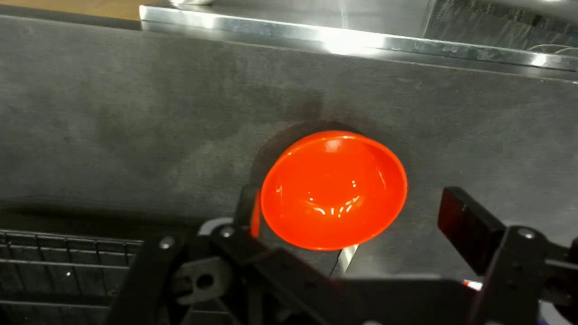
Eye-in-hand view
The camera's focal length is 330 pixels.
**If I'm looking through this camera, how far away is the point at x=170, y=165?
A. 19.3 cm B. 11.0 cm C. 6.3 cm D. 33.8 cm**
D. 33.8 cm

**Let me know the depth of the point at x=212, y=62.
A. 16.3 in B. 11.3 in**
B. 11.3 in

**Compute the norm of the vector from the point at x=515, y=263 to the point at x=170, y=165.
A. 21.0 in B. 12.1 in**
B. 12.1 in

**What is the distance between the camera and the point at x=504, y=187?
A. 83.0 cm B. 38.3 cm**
B. 38.3 cm

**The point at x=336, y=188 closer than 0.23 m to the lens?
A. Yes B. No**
B. No

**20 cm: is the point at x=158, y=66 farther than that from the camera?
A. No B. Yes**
B. Yes

